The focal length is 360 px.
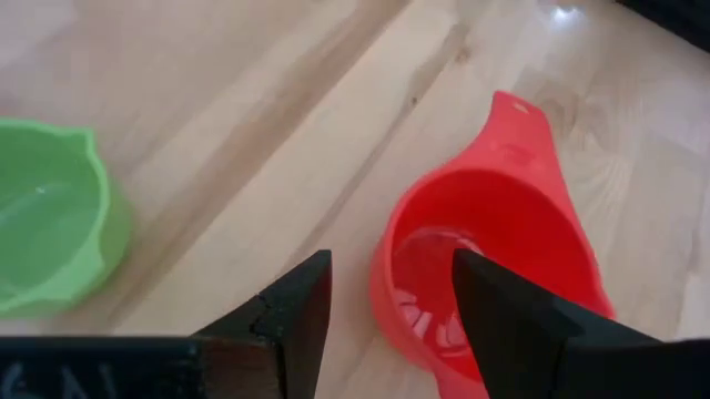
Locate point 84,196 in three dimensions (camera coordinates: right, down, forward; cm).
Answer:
(-12.4, -0.2, 16.2)

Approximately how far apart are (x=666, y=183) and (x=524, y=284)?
0.227m

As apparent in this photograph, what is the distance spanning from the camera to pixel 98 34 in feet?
0.668

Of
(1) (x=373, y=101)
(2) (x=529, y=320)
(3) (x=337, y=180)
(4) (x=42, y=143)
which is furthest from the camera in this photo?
(1) (x=373, y=101)

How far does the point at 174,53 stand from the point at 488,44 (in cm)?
20.7

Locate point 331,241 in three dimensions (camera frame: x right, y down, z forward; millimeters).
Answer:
(-12, 20, 178)

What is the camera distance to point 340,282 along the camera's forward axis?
0.171 meters

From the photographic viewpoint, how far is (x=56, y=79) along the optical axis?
0.617ft

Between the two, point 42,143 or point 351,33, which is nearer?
point 42,143

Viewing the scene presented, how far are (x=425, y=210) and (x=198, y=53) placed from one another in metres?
0.161

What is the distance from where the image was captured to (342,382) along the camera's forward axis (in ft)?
0.505

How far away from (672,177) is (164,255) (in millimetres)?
308

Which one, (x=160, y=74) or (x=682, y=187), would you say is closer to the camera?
(x=160, y=74)

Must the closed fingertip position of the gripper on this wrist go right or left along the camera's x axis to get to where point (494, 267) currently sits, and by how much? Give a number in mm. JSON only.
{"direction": "right", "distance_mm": 24}

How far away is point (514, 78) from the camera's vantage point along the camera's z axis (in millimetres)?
246

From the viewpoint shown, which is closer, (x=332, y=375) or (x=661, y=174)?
(x=332, y=375)

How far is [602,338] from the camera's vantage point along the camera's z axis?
56 millimetres

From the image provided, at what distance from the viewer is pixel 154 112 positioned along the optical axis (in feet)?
0.623

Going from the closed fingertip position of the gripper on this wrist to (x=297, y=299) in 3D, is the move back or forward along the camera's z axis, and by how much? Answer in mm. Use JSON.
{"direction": "back", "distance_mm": 38}

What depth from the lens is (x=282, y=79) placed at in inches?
8.37

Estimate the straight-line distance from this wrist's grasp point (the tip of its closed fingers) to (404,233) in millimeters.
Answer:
65

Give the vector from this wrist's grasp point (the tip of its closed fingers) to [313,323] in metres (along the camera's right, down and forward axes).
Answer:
(-0.020, 0.008, -0.030)

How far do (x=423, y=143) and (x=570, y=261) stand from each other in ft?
0.330

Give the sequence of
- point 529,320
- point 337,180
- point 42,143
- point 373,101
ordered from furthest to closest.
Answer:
point 373,101 > point 337,180 > point 42,143 > point 529,320

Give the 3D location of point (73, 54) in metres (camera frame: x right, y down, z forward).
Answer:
(-0.156, -0.081, 0.196)

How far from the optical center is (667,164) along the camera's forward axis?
0.781 feet

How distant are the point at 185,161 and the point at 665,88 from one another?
33.9 cm
